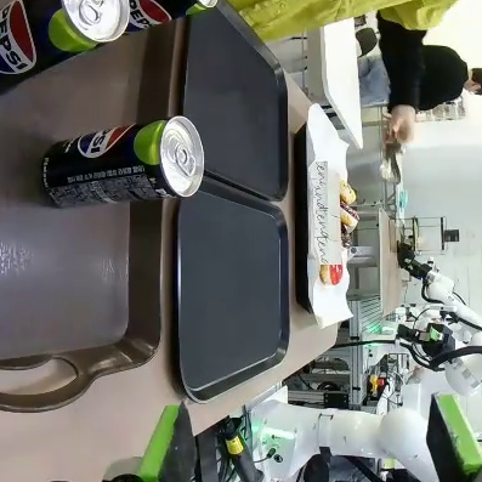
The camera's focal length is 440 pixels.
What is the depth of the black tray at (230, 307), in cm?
58.7
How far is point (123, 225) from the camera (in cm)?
37.8
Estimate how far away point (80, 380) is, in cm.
29.1
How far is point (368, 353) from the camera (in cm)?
255.6
